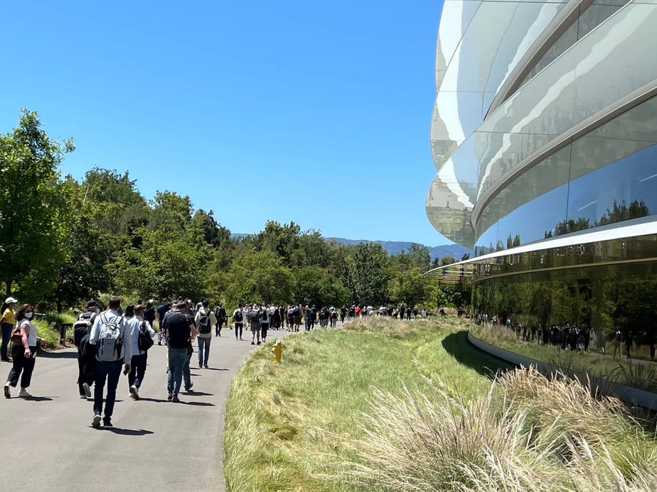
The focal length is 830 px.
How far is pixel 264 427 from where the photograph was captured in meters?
10.6

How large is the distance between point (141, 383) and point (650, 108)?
1048 cm

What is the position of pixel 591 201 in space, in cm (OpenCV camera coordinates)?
(497, -83, 1681)

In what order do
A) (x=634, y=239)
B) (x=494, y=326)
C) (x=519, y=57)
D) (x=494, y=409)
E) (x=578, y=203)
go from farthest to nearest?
(x=494, y=326), (x=519, y=57), (x=578, y=203), (x=634, y=239), (x=494, y=409)

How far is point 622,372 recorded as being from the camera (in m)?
14.9

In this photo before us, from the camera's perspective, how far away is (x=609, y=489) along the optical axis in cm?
554

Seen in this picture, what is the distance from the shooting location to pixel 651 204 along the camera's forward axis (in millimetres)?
14038

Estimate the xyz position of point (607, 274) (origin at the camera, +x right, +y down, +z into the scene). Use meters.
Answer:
(4.99, 0.53, 15.93)

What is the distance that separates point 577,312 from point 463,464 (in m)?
11.2

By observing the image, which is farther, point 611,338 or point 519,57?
point 519,57

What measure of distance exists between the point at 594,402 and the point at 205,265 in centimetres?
5699

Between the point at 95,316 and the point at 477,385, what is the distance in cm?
736

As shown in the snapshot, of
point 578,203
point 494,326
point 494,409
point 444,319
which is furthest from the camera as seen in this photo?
point 444,319

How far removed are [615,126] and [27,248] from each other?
18.1 meters

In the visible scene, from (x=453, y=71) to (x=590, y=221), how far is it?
15998mm

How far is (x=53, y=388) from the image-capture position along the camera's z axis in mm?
15084

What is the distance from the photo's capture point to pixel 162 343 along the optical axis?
32.2 meters

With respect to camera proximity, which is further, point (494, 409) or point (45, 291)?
point (45, 291)

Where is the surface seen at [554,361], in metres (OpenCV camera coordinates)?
(4.86, 2.54, 19.00)

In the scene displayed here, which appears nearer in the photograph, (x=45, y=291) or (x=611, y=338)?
(x=611, y=338)

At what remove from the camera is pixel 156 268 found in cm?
5235

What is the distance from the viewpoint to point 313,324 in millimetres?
55600

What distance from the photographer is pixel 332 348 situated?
29.0 metres
